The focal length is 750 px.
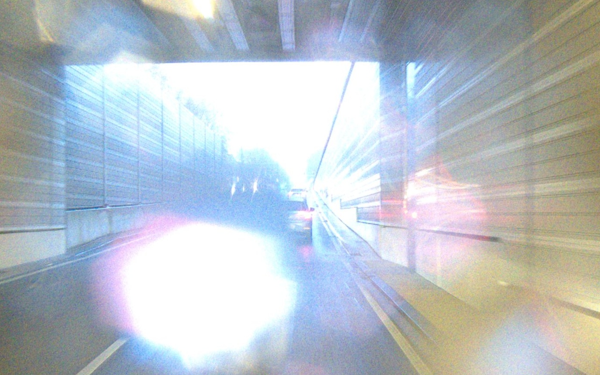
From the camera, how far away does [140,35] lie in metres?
16.7

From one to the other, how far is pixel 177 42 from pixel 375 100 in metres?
5.78

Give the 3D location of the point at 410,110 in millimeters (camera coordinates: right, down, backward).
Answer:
(2435, -1608, -16632)

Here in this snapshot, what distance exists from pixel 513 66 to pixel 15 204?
1104 centimetres

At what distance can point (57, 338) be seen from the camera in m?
7.91

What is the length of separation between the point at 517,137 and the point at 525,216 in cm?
89

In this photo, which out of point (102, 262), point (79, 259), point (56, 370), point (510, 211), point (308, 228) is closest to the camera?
point (56, 370)

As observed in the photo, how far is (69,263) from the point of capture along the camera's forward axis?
16736mm

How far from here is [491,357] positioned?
24.2 feet

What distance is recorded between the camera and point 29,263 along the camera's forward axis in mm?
15960

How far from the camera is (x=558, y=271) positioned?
292 inches

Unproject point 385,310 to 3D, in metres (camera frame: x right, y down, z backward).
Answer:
(1.20, 1.66, -10.58)

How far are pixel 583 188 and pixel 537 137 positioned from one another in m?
1.29

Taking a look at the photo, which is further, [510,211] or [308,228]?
[308,228]

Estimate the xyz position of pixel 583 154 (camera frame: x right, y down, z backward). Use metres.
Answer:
(2.53, -0.28, -6.75)

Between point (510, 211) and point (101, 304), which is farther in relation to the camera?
point (101, 304)

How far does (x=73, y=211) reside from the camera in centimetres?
2029

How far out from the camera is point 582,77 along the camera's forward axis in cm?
679

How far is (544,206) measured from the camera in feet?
25.6

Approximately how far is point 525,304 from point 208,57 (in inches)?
484

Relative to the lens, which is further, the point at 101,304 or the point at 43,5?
the point at 43,5

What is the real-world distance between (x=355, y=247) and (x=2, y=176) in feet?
34.4

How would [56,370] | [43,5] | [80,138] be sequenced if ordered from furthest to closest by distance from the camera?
[80,138], [43,5], [56,370]
